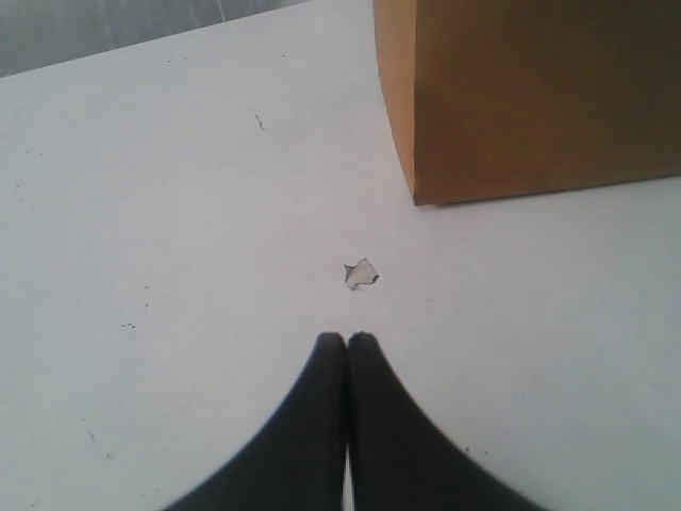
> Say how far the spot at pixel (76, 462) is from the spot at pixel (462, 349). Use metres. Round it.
Estimated: 0.21m.
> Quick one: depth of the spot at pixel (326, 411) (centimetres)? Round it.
The depth is 8cm.
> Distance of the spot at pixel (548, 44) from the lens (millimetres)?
Approximately 275mm.
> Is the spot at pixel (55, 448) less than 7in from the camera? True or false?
false
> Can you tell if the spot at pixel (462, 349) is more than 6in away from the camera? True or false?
true
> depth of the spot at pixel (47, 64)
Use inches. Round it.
I'd say 29in.
